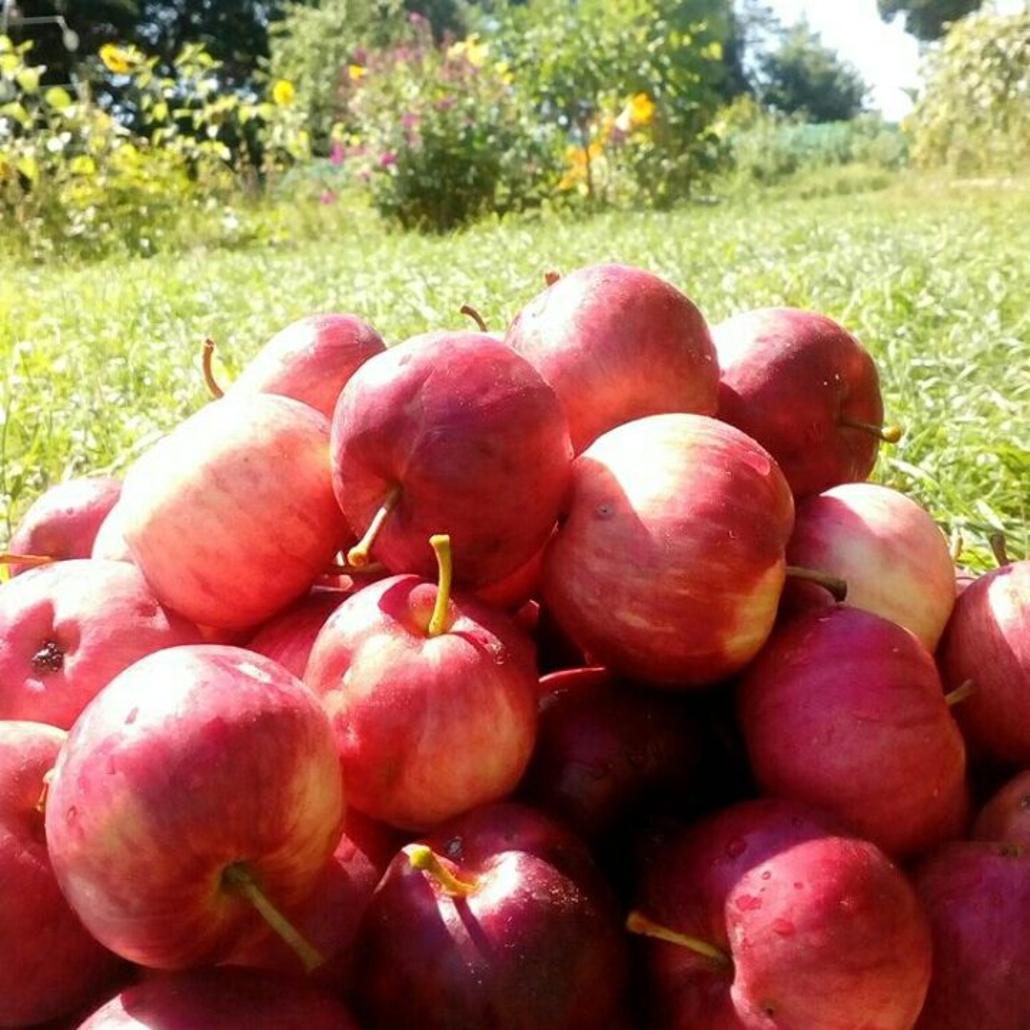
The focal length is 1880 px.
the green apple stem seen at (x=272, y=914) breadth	0.003 metres
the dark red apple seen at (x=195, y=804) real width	0.060 metres
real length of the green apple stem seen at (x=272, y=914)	0.025 metres
